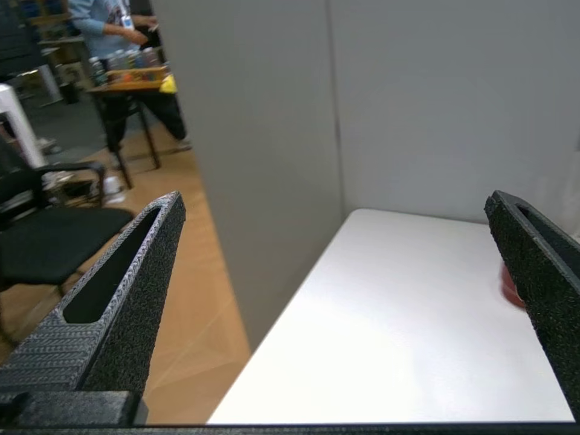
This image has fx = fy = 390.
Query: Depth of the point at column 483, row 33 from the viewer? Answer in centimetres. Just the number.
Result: 56.5
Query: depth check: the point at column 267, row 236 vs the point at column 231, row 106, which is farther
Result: point at column 267, row 236
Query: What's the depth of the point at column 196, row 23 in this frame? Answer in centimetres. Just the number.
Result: 78.6
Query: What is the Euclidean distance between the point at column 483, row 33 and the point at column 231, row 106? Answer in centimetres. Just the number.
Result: 51.3
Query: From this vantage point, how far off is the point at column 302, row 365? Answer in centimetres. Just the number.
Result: 51.0
